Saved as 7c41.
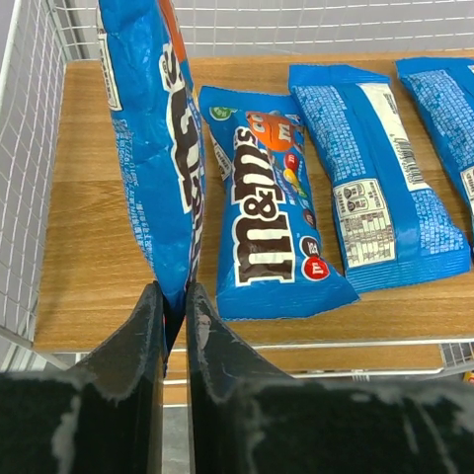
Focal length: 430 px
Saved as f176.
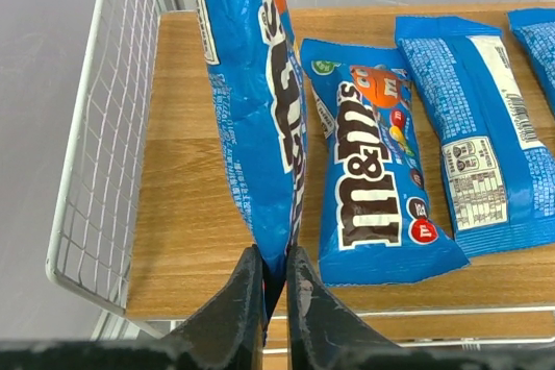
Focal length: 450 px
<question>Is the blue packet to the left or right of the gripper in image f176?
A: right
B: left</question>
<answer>A</answer>
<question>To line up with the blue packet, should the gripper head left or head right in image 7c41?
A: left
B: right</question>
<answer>B</answer>
